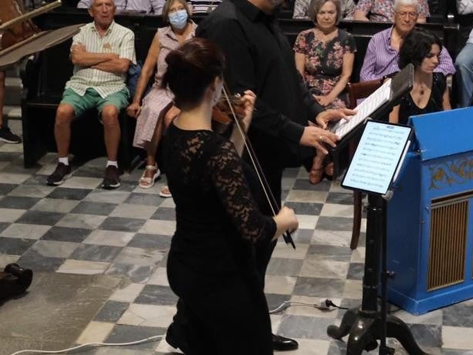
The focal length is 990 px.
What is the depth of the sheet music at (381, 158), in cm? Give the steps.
Opposite edges: (391, 124), (364, 192)
True size ≈ 28.8 cm
Size in pixels = √((391 − 364)² + (192 − 124)²) = 73 px
Distance = focal length × true size / size in pixels = 990 × 28.8 / 73 = 390.6 cm
